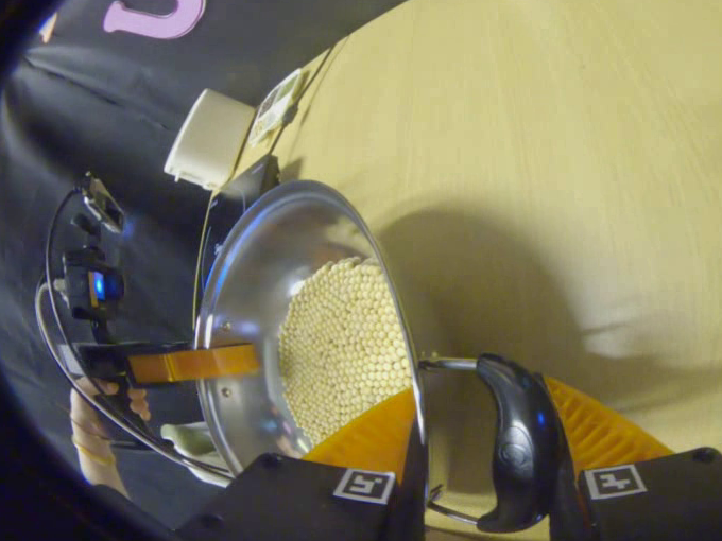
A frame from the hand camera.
- Which of the two, the spot at pixel (353, 433) or the spot at pixel (322, 432), is further from the camera?
- The spot at pixel (322, 432)
- What is the depth value of the spot at pixel (580, 125)?
- 180 millimeters
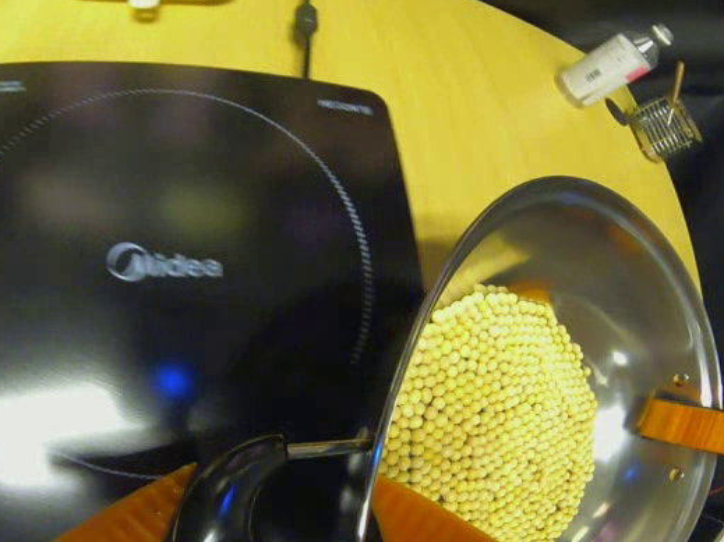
- Which of the two, the spot at pixel (103, 466) or the spot at pixel (271, 450), is further from the camera?
- The spot at pixel (103, 466)
- What is the depth value of the spot at pixel (186, 333)?
- 175 millimeters
